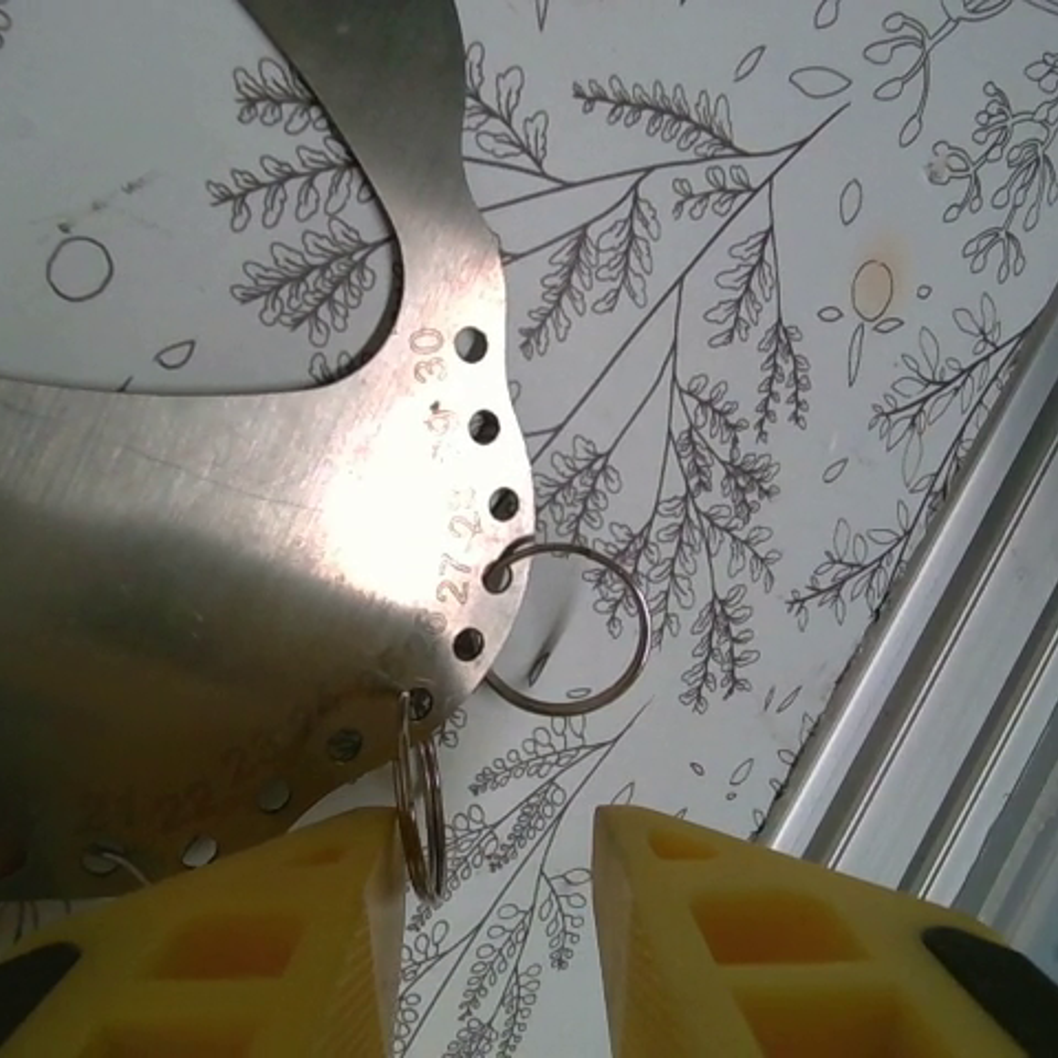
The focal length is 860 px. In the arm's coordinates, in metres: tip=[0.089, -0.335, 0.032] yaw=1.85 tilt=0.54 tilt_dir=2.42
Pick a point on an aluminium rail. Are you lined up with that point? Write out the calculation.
Aluminium rail: at (1006, 571)
Going straight down, the gripper lands at: (436, 780)
Offset right in the image ≈ 0.118 m
Offset up in the image ≈ 0.013 m
Image right, in the arm's axes = (cos(yaw), sin(yaw)) = (cos(1.85), sin(1.85)) = (-0.276, 0.961)
Image up, in the arm's axes = (-sin(yaw), cos(yaw)) = (-0.961, -0.276)
Move = offset right * image right + offset up * image up = 0.118 * (-0.276, 0.961) + 0.013 * (-0.961, -0.276) = (-0.045, 0.110) m
Goal = tip + move = (0.089, -0.335) + (-0.045, 0.110) = (0.044, -0.225) m
Distance to move = sqrt((-0.045)^2 + 0.110^2) = 0.119 m
Lined up (within 0.02 m)? 0.119 >= 0.02, so no
